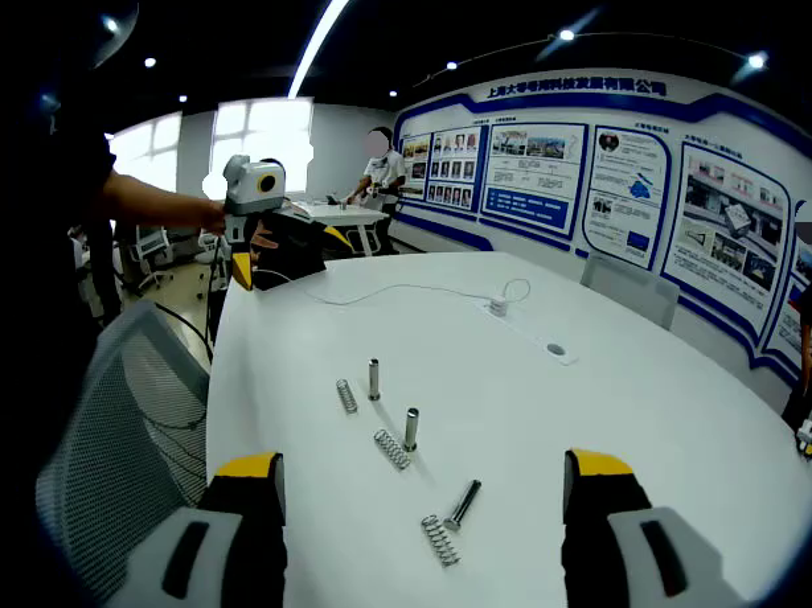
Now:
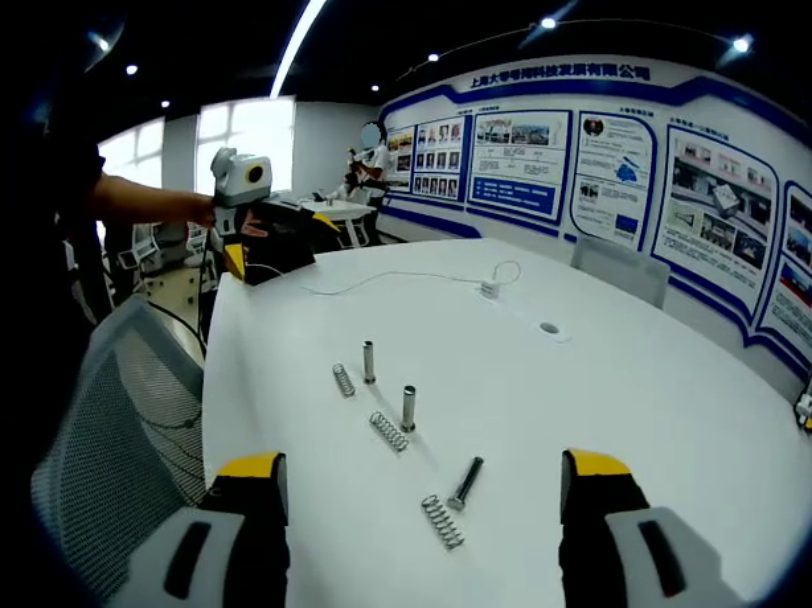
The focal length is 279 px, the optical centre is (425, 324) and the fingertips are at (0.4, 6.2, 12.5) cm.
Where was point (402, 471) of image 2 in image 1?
[403, 489]
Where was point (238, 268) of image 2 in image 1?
[245, 278]
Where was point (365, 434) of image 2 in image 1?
[368, 450]
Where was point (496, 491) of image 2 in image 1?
[493, 512]
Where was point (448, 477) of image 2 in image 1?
[446, 499]
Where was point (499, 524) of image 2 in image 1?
[494, 544]
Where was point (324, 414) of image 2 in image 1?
[327, 427]
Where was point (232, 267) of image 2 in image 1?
[239, 277]
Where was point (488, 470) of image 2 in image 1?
[485, 493]
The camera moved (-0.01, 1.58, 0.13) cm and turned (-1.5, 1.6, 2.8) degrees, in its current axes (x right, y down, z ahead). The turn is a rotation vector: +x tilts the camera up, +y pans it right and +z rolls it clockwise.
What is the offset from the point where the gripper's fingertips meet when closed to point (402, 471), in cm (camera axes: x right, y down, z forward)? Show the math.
Match in image 1: (403, 489)
Lens distortion: too large to triangulate
Depth by eye ≈ 24.0 cm
Right of the camera ≈ -2.2 cm
Down from the camera ≈ 14.0 cm
From the fingertips = (right, down, depth) - fingertips = (-2.2, 14.0, 24.0) - (0.4, 6.2, 12.5) = (-2.6, 7.8, 11.5) cm
Between the fingers? no
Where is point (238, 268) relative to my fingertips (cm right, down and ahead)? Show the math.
Match in image 1: (245, 278)
Lens distortion: too large to triangulate
Depth by eye ≈ 23.4 cm
Right of the camera ≈ -19.0 cm
Down from the camera ≈ -5.6 cm
From the fingertips = (right, down, depth) - fingertips = (-19.0, -5.6, 23.4) - (0.4, 6.2, 12.5) = (-19.4, -11.8, 10.9) cm
Between the fingers? no
